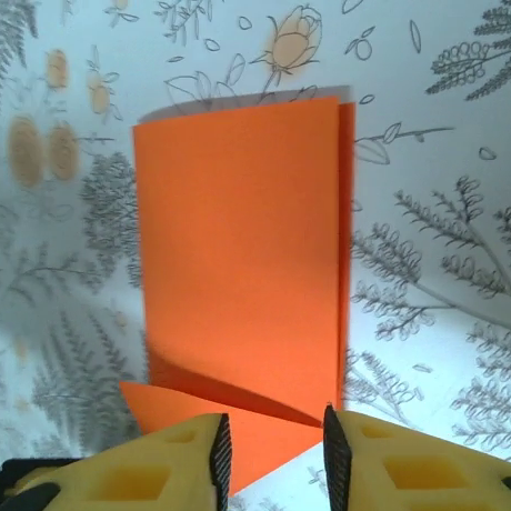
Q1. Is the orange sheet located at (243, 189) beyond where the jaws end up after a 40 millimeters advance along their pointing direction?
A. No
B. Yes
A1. B

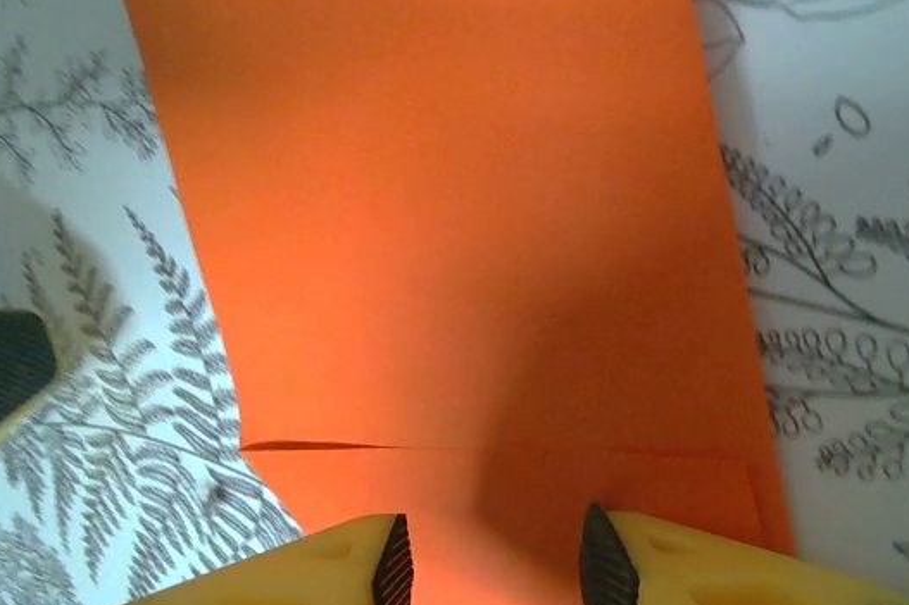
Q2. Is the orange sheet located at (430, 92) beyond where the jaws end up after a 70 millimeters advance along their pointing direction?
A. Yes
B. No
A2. B

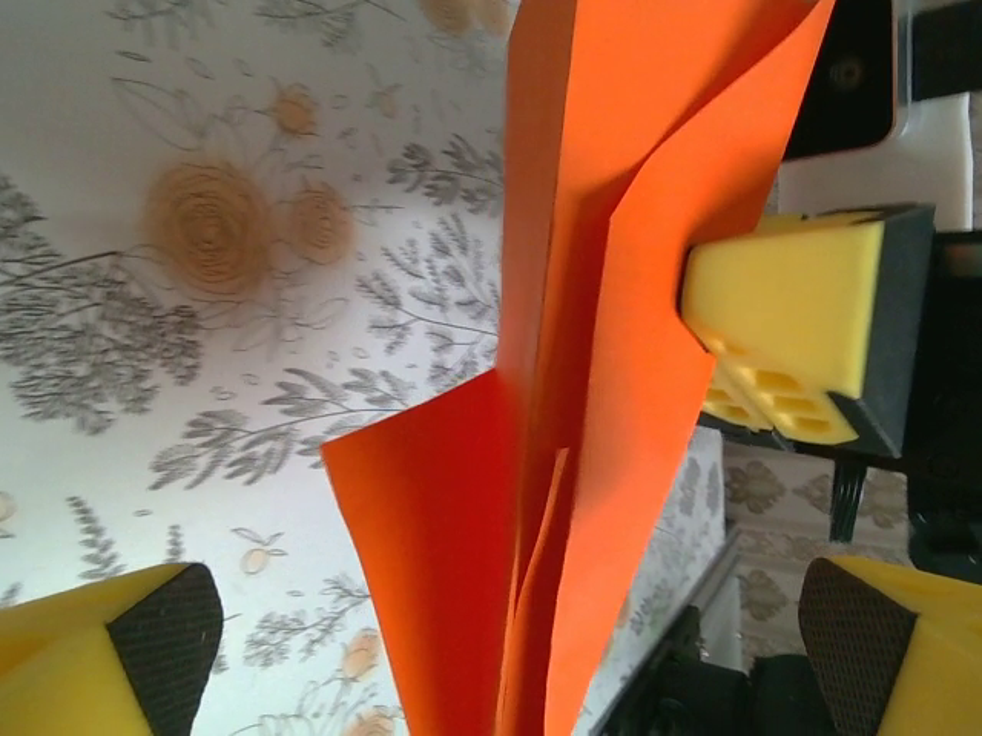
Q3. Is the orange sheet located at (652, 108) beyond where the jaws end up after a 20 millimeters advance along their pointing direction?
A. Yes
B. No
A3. A

